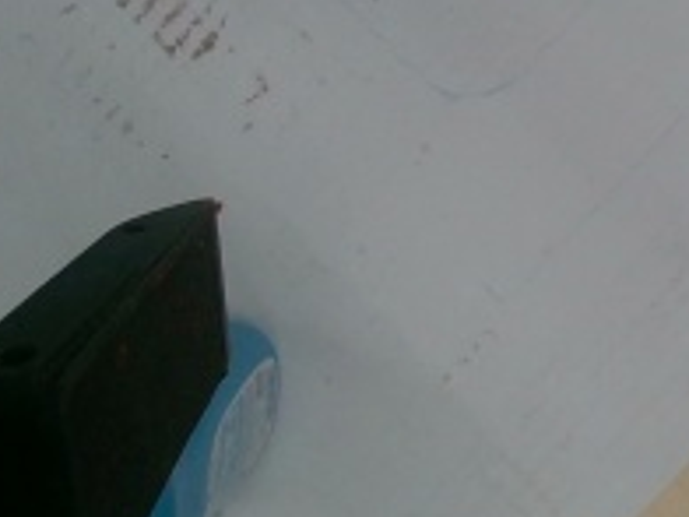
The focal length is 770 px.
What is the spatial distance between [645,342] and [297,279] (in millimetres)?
190

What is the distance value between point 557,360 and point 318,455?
14.0 centimetres

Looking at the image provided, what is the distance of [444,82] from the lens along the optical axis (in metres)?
0.392

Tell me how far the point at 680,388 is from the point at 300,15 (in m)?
0.283

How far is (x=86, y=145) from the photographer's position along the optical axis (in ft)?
1.375

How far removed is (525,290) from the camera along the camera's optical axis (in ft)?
1.328

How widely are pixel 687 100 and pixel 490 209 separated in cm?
12.0

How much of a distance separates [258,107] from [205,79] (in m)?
0.030

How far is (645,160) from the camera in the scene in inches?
15.21

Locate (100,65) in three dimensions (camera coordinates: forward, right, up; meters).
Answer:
(0.410, -0.124, 0.100)

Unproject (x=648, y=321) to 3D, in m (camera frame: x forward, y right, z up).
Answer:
(0.398, 0.164, -0.035)

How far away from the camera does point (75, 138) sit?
41.9 centimetres

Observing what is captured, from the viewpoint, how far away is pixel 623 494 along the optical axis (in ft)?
1.350

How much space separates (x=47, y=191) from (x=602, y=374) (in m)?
0.310

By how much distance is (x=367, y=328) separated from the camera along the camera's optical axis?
0.419 meters

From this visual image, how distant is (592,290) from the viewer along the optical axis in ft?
1.312

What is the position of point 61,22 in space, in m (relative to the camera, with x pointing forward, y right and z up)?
(0.408, -0.143, 0.121)

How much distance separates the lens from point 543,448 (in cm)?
41.5
